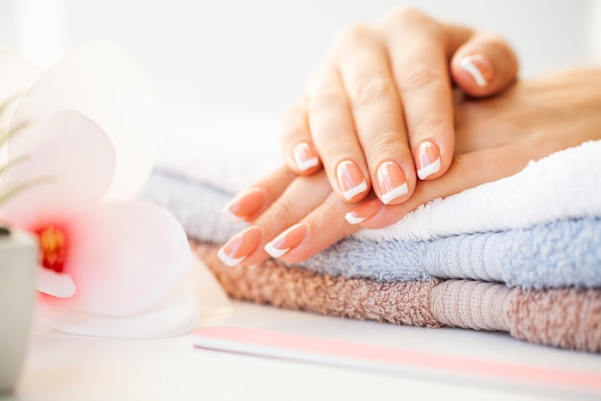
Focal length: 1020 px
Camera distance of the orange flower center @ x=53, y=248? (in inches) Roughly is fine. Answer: Approximately 13 inches
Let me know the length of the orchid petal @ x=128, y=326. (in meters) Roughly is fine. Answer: Approximately 0.05 meters
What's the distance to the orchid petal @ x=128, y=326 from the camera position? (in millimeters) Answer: Approximately 325 millimeters
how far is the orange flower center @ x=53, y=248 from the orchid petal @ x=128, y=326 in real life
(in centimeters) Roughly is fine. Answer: Approximately 3 centimeters
